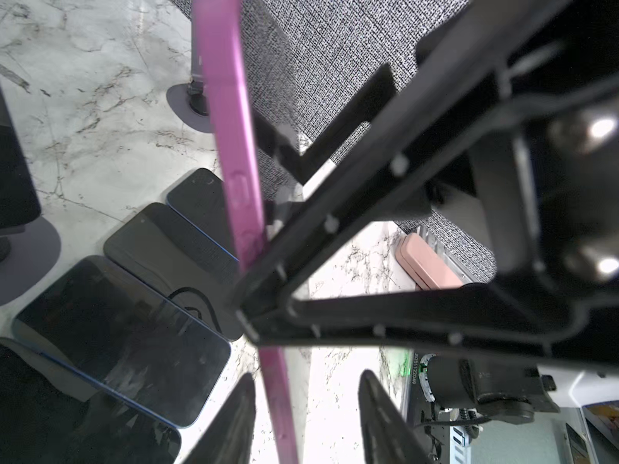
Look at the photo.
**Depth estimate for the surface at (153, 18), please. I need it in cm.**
Around 39.7 cm

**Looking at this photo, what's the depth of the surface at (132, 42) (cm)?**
Around 35.3 cm

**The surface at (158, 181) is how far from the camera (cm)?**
Around 28.6 cm

